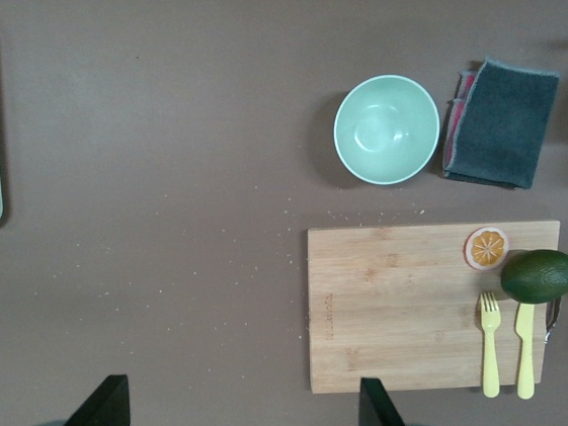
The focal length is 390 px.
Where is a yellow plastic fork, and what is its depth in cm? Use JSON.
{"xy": [490, 314], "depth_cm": 51.8}
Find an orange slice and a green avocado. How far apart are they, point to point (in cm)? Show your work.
Orange slice: at (486, 245), depth: about 50.5 cm
Green avocado: at (538, 275), depth: about 45.9 cm
Gap in the image plane: about 5.1 cm
Depth gap = 50.5 - 45.9 = 4.6 cm
Total distance = sqrt(gap in the image plane^2 + depth gap^2) = sqrt(5.1^2 + 4.6^2) = 6.9 cm
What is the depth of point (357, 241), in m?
0.51
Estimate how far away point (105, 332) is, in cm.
55.3
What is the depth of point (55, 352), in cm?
55.9
